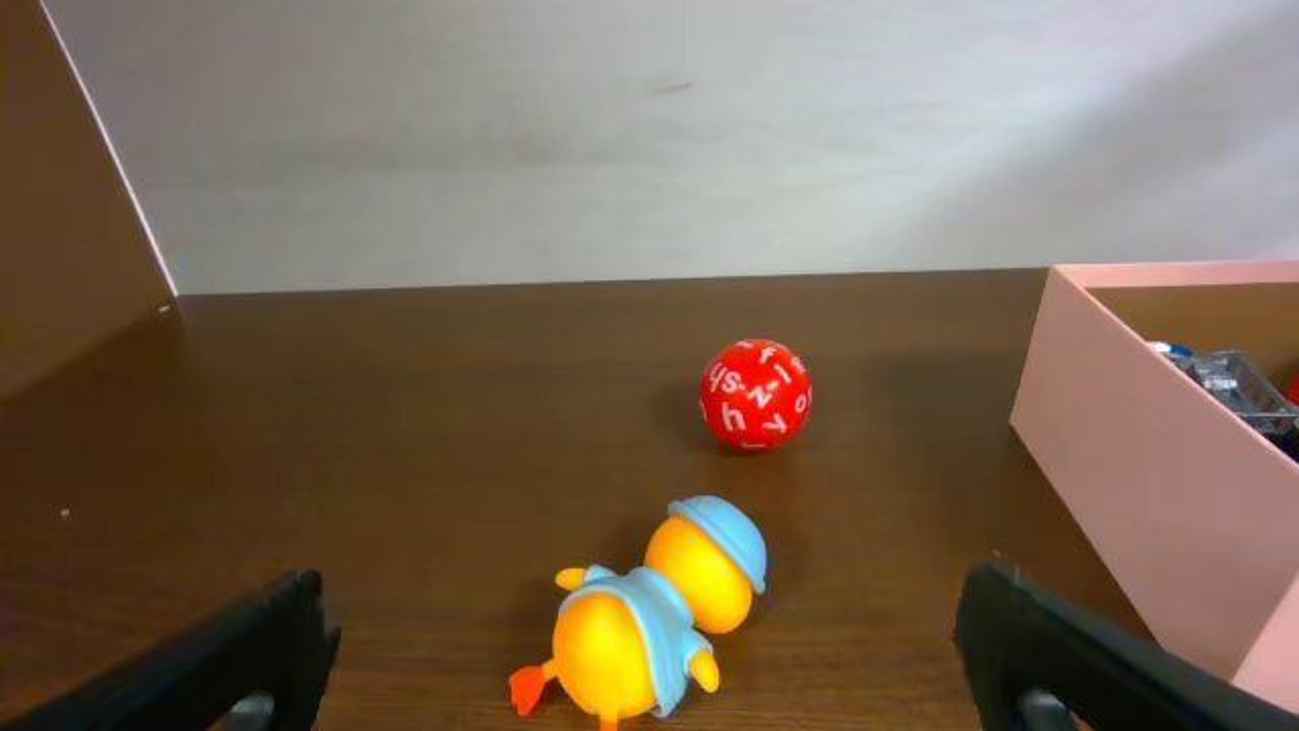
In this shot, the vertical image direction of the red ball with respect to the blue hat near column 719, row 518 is up.
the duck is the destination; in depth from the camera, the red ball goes closer
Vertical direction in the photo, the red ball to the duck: down.
